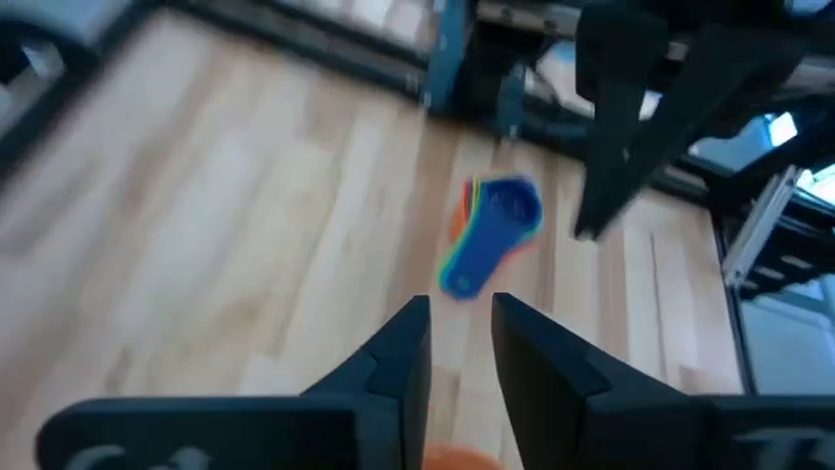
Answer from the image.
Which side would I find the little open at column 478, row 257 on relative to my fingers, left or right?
right
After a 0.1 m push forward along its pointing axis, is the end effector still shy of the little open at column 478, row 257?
yes
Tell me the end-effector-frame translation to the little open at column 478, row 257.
right: 0.037 m, then down: 0.083 m, then forward: 0.237 m
